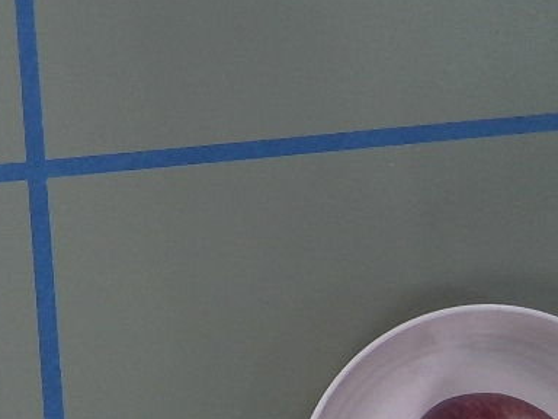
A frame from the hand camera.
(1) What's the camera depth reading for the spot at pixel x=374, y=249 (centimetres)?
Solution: 37.7 cm.
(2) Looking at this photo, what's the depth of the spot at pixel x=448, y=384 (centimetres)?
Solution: 36.2 cm.
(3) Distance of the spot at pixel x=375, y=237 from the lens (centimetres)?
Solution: 37.8 cm.
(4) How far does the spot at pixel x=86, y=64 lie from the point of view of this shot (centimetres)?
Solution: 38.3 cm.
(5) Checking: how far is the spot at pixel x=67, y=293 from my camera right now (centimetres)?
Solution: 35.8 cm.
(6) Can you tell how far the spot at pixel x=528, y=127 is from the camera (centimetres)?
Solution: 39.8 cm.
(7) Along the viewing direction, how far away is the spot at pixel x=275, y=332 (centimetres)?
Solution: 36.3 cm.
